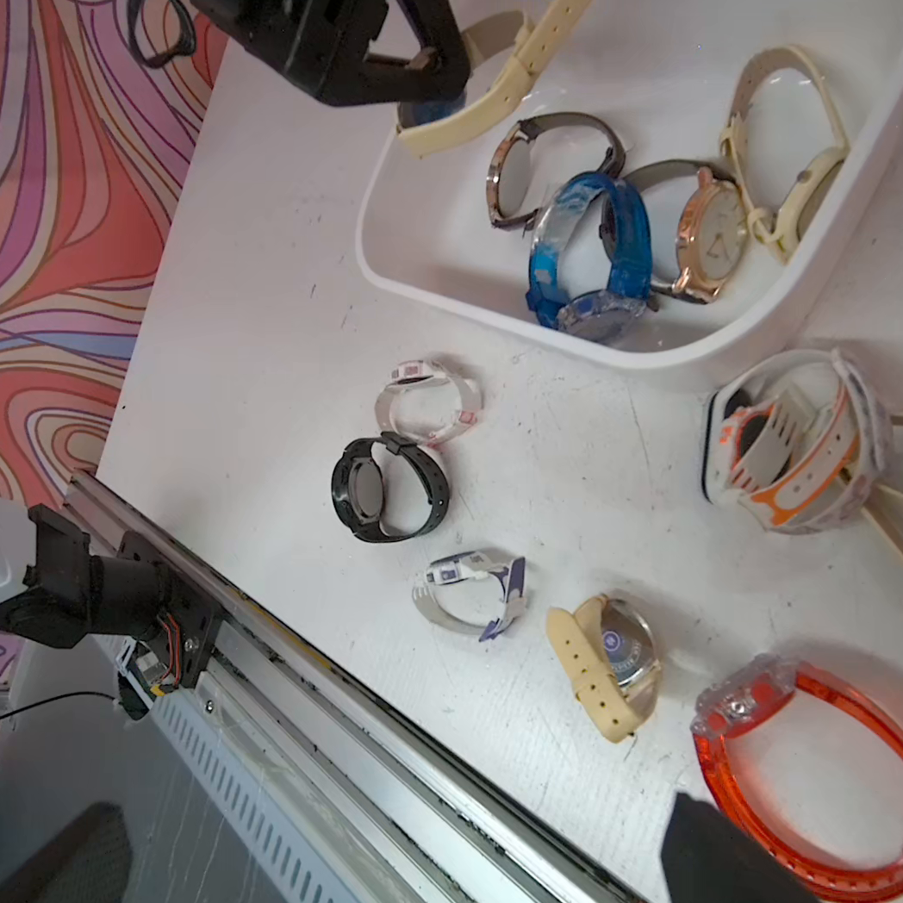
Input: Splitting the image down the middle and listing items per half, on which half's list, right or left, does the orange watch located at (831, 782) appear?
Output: right
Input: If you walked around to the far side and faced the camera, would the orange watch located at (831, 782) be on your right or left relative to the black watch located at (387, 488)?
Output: left
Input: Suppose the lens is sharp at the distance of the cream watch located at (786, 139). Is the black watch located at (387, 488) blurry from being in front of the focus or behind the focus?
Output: behind the focus
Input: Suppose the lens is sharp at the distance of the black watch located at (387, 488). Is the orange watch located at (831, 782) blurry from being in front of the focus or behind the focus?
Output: in front of the focus
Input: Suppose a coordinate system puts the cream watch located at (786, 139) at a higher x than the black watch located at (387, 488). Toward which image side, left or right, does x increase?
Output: right
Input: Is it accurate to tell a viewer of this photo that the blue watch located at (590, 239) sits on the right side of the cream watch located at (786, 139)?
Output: no
